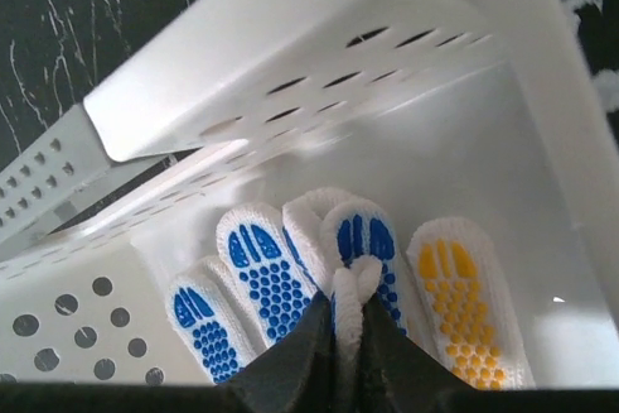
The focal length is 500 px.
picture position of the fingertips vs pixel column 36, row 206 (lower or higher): lower
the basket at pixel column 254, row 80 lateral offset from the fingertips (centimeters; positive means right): -1
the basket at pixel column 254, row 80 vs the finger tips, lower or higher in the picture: higher
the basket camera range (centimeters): 7
